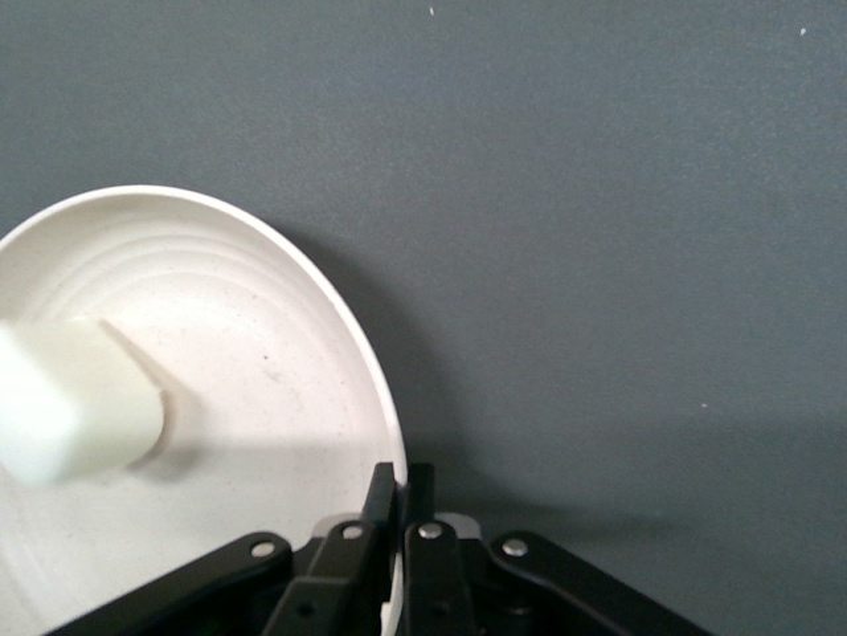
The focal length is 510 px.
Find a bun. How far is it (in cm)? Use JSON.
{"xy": [73, 399], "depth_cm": 16.5}
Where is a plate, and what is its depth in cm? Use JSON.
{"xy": [253, 333], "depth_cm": 18.4}
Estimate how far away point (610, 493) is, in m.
0.165
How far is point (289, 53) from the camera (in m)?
0.182
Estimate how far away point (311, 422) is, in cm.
18.1
